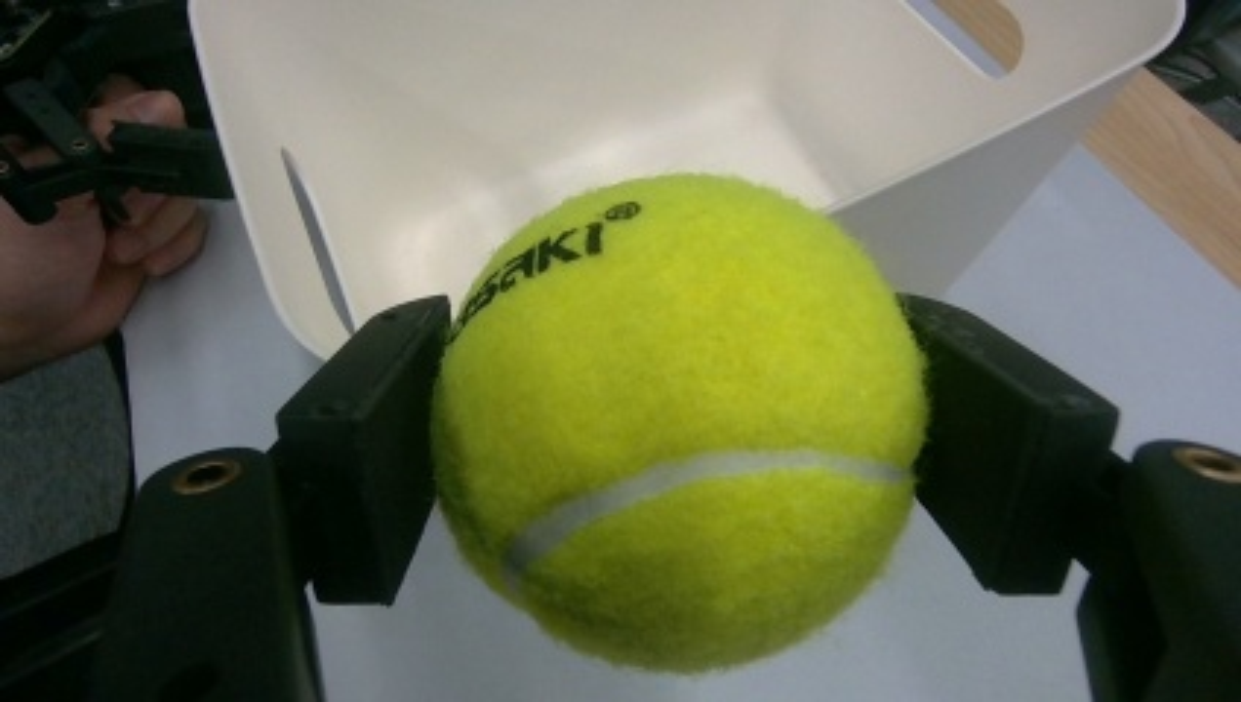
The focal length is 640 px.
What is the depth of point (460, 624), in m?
0.25
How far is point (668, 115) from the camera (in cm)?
34.7
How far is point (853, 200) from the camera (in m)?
0.15
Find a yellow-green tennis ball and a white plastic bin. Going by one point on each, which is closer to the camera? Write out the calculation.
Yellow-green tennis ball: pixel (677, 419), depth ≈ 6.8 cm
White plastic bin: pixel (449, 109), depth ≈ 29.3 cm
Depths: 6.8 < 29.3
Closer: yellow-green tennis ball
